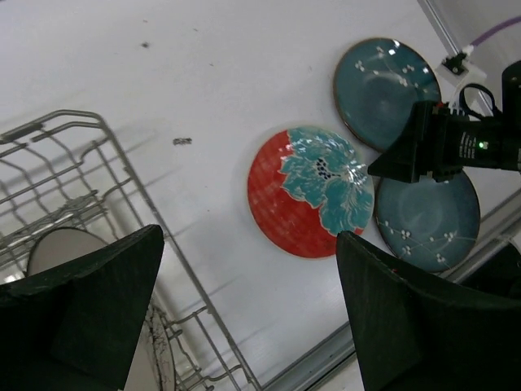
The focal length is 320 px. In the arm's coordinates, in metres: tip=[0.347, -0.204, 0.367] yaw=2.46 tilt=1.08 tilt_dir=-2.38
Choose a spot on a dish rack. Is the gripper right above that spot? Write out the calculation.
Dish rack: pixel (63, 148)
Where the gripper would land: (206, 249)
Gap right in the picture ≈ -0.212 m
Gap up in the picture ≈ 0.144 m
Picture right, in the arm's axes = (cos(yaw), sin(yaw)) = (cos(2.46), sin(2.46)) = (-0.777, 0.630)
Picture up, in the arm's axes = (-sin(yaw), cos(yaw)) = (-0.630, -0.777)
Move = gap right × picture right + gap up × picture up = -0.212 × (-0.777, 0.630) + 0.144 × (-0.630, -0.777) = (0.074, -0.245) m
Target = tip + move = (0.347, -0.204) + (0.074, -0.245) = (0.421, -0.449) m
Length of the move = √(0.074² + (-0.245)²) = 0.256 m
Lined up (within 0.02 m)? 0.256 ≥ 0.02, so no
